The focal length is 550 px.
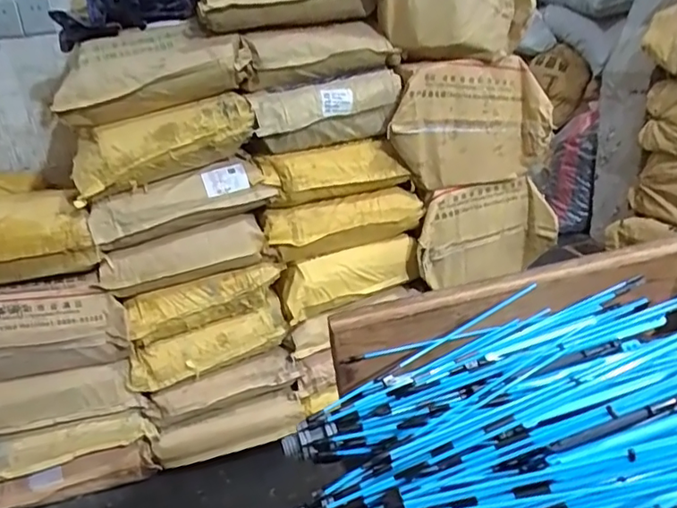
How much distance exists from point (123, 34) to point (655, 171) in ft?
6.150

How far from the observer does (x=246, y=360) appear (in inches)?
57.16

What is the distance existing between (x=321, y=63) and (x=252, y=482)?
1054 millimetres

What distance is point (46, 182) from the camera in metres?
1.509

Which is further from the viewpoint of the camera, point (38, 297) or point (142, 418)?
point (142, 418)

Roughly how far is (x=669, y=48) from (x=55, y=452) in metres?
2.273

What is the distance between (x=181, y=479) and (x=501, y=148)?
1.208m

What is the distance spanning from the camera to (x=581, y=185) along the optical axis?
8.084 feet

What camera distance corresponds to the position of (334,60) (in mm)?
1354

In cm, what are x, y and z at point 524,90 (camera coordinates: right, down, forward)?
(47.9, -42.0, 142.9)

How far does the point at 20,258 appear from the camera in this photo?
3.896 feet

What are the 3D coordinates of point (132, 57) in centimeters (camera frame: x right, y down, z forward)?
(-44.3, -42.3, 119.6)

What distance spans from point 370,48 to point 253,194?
45.3cm

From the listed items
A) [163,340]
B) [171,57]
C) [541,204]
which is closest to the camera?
[171,57]

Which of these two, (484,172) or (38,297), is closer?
(38,297)

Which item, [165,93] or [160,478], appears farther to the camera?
[160,478]

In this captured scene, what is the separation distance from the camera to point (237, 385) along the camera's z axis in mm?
1451

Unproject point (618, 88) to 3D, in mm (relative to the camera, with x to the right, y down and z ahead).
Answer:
(1118, -659, 2216)

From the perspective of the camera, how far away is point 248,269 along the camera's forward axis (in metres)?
1.402

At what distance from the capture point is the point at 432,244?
4.884 ft

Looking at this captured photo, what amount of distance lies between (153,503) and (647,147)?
204.4cm

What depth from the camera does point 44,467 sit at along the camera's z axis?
1.333 m

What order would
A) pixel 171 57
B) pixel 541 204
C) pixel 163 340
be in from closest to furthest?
pixel 171 57 → pixel 163 340 → pixel 541 204
